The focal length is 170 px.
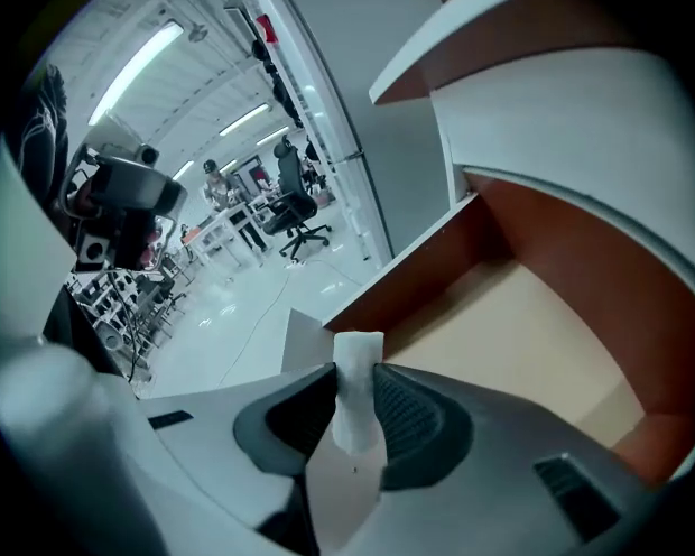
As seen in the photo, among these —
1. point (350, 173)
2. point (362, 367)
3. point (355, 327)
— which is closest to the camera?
point (362, 367)

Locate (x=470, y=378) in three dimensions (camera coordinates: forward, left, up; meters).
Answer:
(0.165, -0.154, -0.127)

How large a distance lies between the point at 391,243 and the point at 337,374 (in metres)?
0.66

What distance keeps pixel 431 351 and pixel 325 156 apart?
44.03 inches

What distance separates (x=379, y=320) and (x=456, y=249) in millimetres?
167

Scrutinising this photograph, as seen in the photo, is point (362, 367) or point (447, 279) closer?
point (362, 367)

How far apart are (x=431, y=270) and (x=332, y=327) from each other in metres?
0.19

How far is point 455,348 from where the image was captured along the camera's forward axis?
0.656 feet

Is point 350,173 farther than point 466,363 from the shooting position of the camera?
Yes

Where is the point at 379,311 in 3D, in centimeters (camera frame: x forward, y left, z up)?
(26.9, -5.2, -5.4)

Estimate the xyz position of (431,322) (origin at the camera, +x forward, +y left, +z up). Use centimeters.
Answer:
(24.9, -13.4, -7.1)

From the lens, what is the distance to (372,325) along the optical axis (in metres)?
0.29

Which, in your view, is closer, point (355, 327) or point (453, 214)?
point (453, 214)

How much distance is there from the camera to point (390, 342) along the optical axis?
28.8cm

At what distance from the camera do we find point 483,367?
15.9cm

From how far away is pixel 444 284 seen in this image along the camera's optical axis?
0.25 meters

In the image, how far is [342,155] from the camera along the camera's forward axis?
1.567ft

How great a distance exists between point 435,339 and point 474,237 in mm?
161

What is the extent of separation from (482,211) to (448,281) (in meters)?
0.12

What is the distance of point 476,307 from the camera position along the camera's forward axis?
202 millimetres

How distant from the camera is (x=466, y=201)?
6.65 inches

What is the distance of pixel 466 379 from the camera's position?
16.7 centimetres

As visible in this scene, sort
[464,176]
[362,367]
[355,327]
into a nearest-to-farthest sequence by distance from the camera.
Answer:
[362,367] → [464,176] → [355,327]
